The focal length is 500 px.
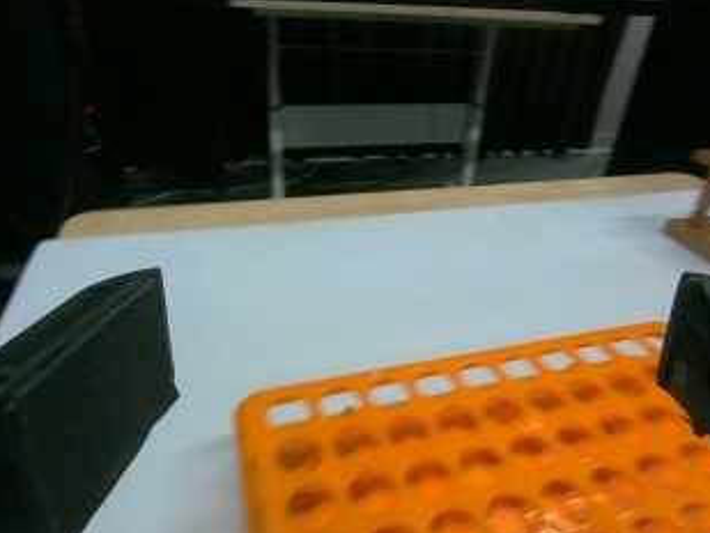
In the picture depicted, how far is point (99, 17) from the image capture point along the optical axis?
5.693 ft

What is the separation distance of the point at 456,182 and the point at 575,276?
168.3 centimetres

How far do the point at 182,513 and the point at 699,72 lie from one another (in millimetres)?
1566

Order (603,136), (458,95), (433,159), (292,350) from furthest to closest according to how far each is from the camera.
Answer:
1. (603,136)
2. (433,159)
3. (458,95)
4. (292,350)

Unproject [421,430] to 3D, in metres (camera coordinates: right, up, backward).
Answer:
(0.028, -0.069, -0.209)

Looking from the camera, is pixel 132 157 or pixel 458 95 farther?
pixel 458 95

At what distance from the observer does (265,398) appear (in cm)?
21.6

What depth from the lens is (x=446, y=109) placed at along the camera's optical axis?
1910mm

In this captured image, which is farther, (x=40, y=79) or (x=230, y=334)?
(x=40, y=79)

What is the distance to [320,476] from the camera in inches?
7.29

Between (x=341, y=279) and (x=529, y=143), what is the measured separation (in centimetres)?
250.6

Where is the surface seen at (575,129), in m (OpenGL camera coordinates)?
(1.193, 0.739, -2.663)

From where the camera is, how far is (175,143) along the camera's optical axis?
5.943ft

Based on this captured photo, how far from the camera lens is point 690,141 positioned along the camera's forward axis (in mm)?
1321

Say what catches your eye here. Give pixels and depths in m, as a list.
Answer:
- orange rack (502, 453): 0.196 m

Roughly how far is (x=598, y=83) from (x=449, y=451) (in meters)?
2.84

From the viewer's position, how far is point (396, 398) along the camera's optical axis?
235 millimetres

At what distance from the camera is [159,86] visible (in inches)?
67.67
